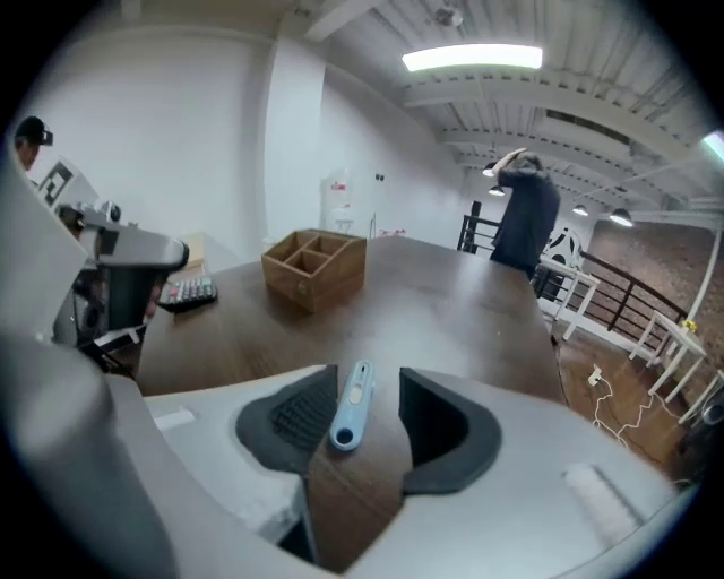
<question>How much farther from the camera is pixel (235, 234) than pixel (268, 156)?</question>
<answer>225 millimetres</answer>
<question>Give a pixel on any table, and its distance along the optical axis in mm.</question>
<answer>(451, 305), 353 millimetres</answer>
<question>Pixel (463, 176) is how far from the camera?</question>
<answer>3734 millimetres</answer>
